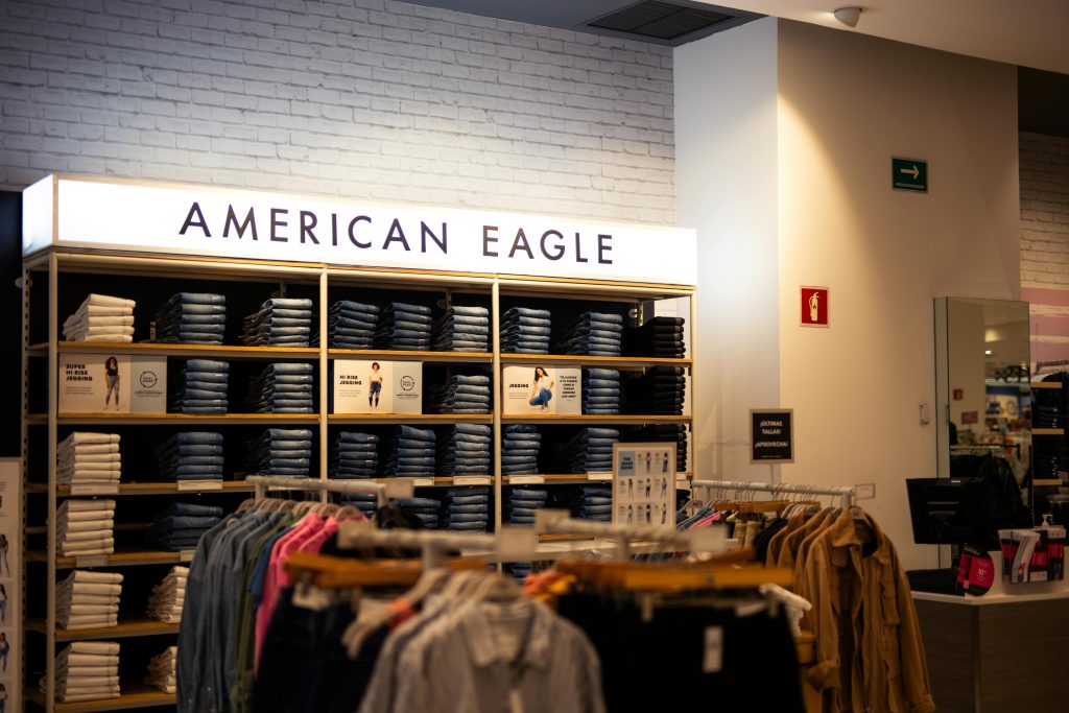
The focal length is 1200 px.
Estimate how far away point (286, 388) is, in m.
5.848
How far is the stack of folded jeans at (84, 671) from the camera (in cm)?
527.0
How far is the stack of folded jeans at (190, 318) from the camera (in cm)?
564.8
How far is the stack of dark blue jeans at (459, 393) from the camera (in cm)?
629.7
